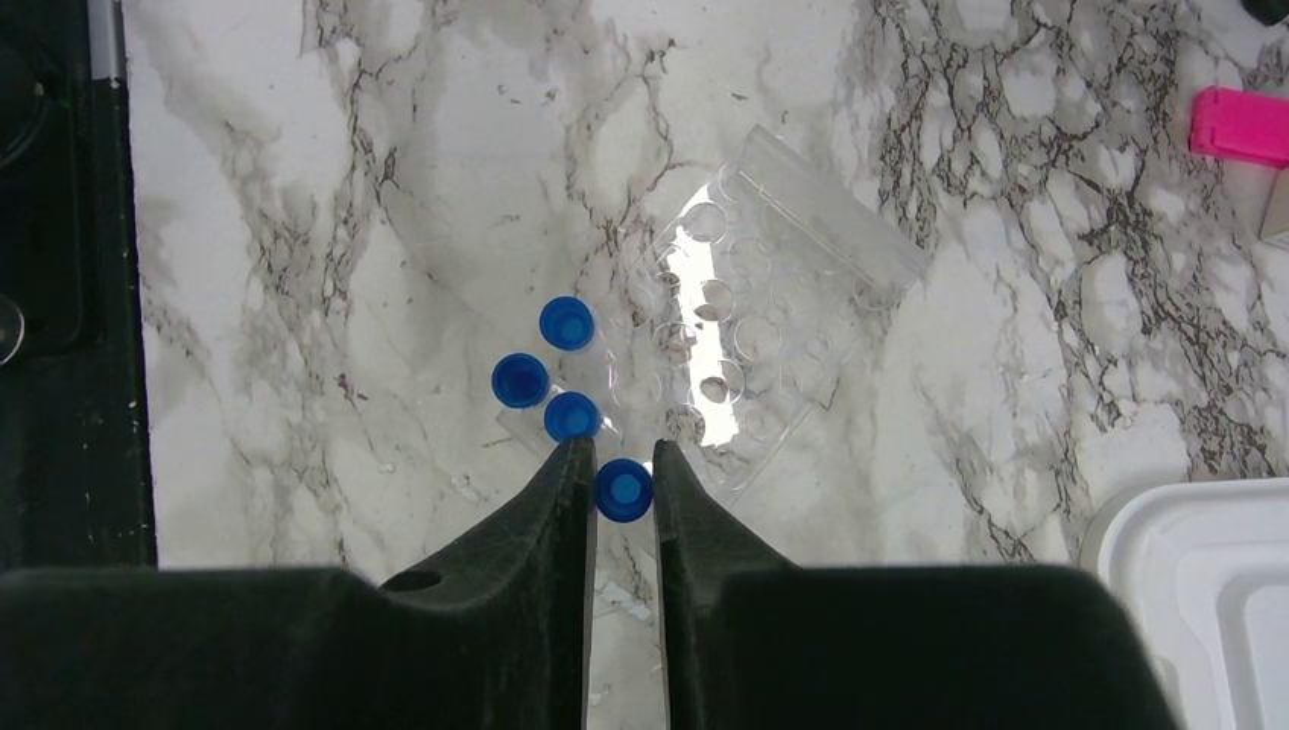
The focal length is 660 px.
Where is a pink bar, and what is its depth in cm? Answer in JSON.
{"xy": [1238, 117], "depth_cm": 25.3}
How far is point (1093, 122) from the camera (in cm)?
26.1
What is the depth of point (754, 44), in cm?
26.5
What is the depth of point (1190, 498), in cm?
22.8
